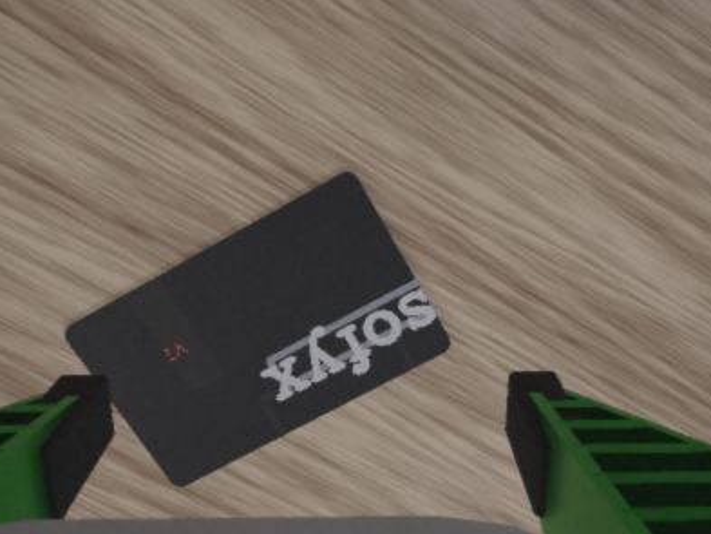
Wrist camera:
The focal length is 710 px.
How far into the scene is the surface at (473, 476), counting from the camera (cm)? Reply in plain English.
Along the camera's viewing axis, the surface at (473, 476) is 19.6 cm out.
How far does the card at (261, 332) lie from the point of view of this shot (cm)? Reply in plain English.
The distance between the lens and the card at (261, 332) is 18.3 cm.
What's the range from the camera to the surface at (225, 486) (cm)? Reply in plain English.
Relative to the camera, the surface at (225, 486) sits at a depth of 19.8 cm.
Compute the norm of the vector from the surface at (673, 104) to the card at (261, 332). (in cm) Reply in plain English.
A straight line from the surface at (673, 104) to the card at (261, 332) would be 11.6 cm long.
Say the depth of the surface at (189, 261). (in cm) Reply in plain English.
Looking through the camera, the surface at (189, 261) is about 17.8 cm away.
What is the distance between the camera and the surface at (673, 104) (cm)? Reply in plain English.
The surface at (673, 104) lies at roughly 16.5 cm from the camera.
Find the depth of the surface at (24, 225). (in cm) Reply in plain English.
From the viewpoint of this photo, the surface at (24, 225) is 17.7 cm away.
